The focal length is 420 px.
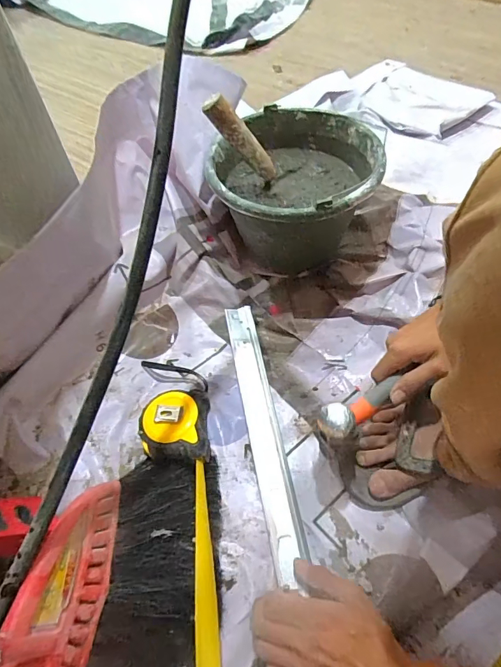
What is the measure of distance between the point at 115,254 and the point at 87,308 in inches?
3.84

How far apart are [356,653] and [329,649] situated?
23 millimetres

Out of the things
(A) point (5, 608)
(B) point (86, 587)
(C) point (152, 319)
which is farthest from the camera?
(C) point (152, 319)

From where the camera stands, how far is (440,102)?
910 mm

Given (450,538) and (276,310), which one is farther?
(276,310)

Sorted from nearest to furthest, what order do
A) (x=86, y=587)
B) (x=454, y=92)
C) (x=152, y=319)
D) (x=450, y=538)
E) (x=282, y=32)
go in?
1. (x=86, y=587)
2. (x=450, y=538)
3. (x=152, y=319)
4. (x=454, y=92)
5. (x=282, y=32)

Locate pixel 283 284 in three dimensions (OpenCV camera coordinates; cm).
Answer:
(5.3, -7.8, 66.2)

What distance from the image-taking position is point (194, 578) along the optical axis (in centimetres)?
45.6

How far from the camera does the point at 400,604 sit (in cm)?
43.4

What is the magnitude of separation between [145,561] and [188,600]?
6.1 centimetres

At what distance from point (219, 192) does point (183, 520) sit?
42.0 cm

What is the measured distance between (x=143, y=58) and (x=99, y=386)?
43.70 inches

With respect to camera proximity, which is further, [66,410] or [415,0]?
[415,0]

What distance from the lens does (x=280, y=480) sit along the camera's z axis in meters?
0.497

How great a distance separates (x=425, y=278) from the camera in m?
0.609

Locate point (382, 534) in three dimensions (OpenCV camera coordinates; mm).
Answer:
(149, 229, 478)

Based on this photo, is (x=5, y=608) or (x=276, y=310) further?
(x=276, y=310)

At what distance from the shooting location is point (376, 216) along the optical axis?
0.704m

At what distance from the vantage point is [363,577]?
0.452 m

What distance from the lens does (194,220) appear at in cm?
69.4

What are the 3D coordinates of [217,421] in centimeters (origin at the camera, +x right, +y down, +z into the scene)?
(-4.4, 11.6, 55.4)

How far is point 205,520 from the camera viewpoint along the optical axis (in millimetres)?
485

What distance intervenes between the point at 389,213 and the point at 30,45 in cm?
110.1
